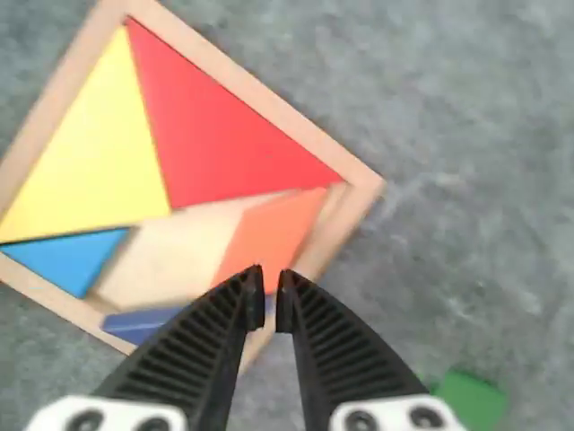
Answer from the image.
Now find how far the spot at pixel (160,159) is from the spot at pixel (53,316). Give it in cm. 8.5 centimeters.
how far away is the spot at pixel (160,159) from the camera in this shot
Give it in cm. 15.6 centimeters.
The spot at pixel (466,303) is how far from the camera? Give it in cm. 19.4 centimeters.
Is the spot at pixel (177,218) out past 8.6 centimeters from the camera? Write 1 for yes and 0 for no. 1
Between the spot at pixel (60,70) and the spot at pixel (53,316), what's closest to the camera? The spot at pixel (60,70).
